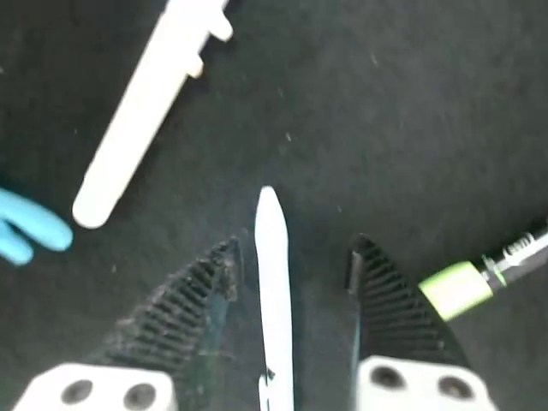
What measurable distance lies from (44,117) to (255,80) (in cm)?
7.0

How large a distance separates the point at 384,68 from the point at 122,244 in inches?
4.36

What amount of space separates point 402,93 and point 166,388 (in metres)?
0.106

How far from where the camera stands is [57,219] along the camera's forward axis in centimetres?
13.6

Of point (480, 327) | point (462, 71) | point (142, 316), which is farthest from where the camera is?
point (480, 327)

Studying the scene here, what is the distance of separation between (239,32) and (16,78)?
2.84 inches

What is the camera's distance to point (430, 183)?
0.136m

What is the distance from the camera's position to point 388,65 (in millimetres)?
121

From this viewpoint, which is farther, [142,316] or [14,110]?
[14,110]

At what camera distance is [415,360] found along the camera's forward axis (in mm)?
82

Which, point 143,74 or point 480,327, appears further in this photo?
point 480,327

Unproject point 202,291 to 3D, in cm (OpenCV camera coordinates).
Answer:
(-1.8, 2.5, 10.6)

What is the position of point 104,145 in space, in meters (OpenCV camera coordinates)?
(-0.052, -0.017, 0.122)

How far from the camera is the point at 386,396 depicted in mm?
72

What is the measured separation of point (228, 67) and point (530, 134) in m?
0.101

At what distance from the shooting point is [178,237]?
5.72 inches

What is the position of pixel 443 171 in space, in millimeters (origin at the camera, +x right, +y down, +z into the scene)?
(60, -10, 134)

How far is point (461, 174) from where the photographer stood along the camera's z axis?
0.134 metres

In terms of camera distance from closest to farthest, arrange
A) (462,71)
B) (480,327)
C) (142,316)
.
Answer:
(142,316), (462,71), (480,327)

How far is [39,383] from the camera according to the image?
7.5 centimetres

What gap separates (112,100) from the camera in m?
0.126

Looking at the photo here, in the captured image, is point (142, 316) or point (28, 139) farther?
point (28, 139)
